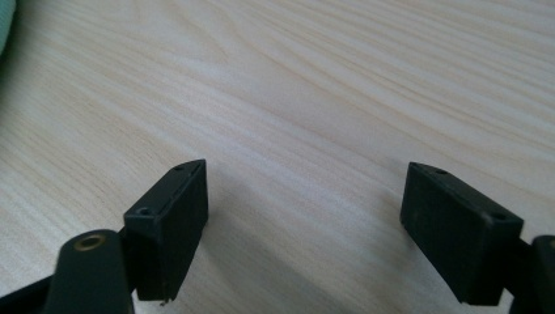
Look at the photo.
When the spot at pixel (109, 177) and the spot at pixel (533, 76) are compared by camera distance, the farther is the spot at pixel (533, 76).
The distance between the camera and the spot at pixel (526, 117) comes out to 12.4 cm.
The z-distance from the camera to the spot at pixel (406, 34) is 14.6 cm.
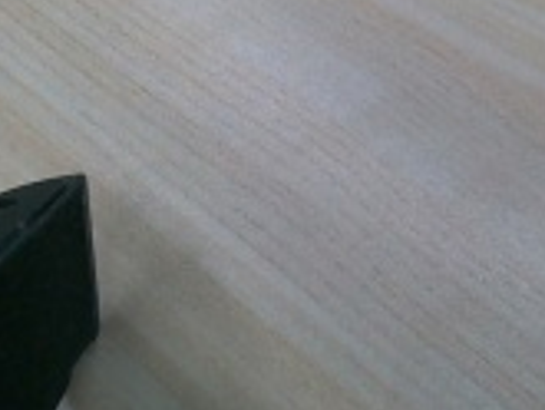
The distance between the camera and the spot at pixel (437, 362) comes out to 9.7 cm.
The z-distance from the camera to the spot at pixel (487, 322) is 9.8 cm.
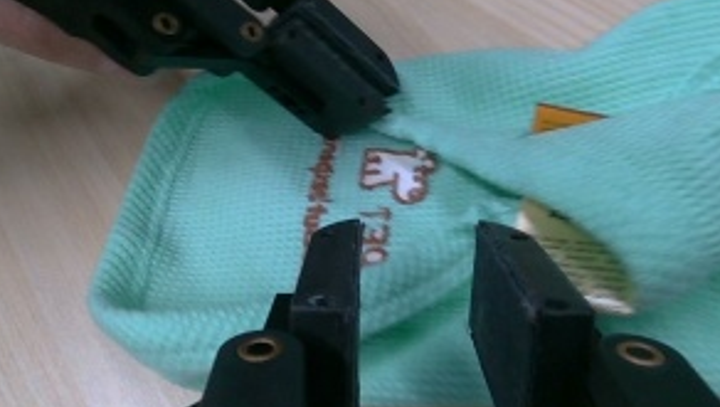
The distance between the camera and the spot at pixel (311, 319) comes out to 7.3 cm.
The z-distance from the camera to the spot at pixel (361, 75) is 16.6 cm.
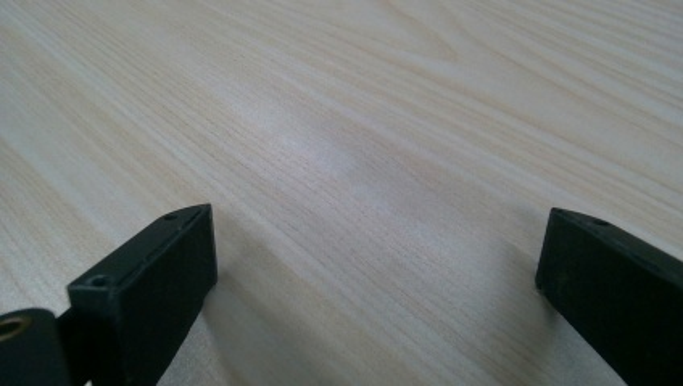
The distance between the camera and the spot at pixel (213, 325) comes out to 9.3 cm.
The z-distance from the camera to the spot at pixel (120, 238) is 10.4 cm.
